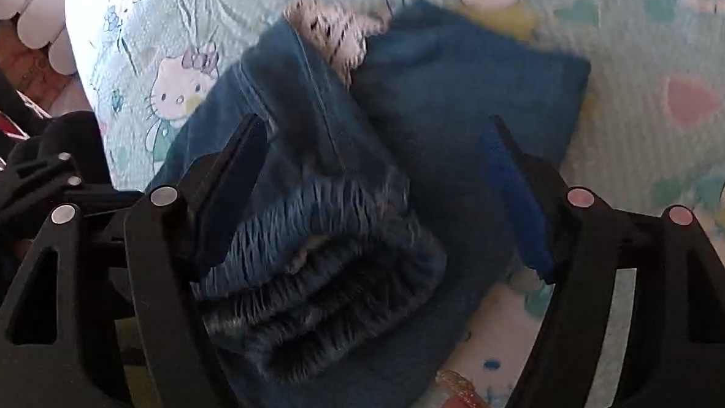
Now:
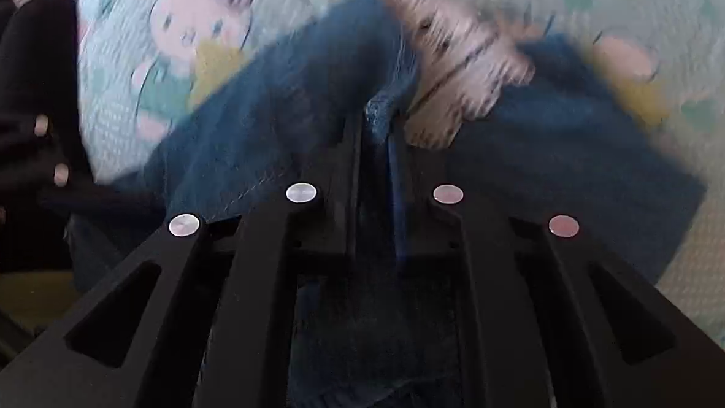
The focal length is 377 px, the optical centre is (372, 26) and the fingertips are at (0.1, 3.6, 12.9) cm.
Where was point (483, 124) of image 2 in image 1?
[367, 70]
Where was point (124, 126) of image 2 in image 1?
[147, 178]
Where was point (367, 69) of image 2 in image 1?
[286, 67]
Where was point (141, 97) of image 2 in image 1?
[155, 152]
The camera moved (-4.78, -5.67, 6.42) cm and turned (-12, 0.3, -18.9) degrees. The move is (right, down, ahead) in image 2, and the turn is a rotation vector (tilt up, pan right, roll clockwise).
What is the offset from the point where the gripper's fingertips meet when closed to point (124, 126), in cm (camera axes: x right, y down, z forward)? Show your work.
In image 1: (147, 178)
Lens distortion: significant, but it mostly cancels in the depth
With the camera's turn undone = (147, 178) rotated by (12, -0.3, 18.9) degrees = (130, 17)
Disparity in y = 17 - 126 = -109 px
Pixels from centre = 17 - 26 = -9 px
Depth = (focal length × move down - pixels from centre × move ahead) / disparity = (377 × (-5.67) - (-9) × 6.42) / (-109) = (-2137.59 - (-57.78)) / (-109) = -2079.81 / (-109) = 19.1 cm
Right of the camera ≈ -15.4 cm
Down from the camera ≈ 6.2 cm
From the fingertips = (right, down, depth) - fingertips = (-15.4, 6.2, 19.1) - (0.1, 3.6, 12.9) = (-15.5, 2.6, 6.2) cm
Between the fingers? no
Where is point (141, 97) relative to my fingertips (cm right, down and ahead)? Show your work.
In image 1: (155, 152)
Lens distortion: significant, but it mostly cancels in the depth
With the camera's turn undone = (155, 152) rotated by (12, -0.3, 18.9) degrees = (142, -4)
Disparity in y = -4 - 97 = -101 px
Pixels from centre = -4 - 26 = -30 px
Depth = (focal length × move down - pixels from centre × move ahead) / disparity = (377 × (-5.67) - (-30) × 6.42) / (-101) = (-2137.59 - (-192.6)) / (-101) = -1944.99 / (-101) = 19.3 cm
Right of the camera ≈ -13.9 cm
Down from the camera ≈ 4.3 cm
From the fingertips = (right, down, depth) - fingertips = (-13.9, 4.3, 19.3) - (0.1, 3.6, 12.9) = (-14.0, 0.7, 6.4) cm
Between the fingers? no
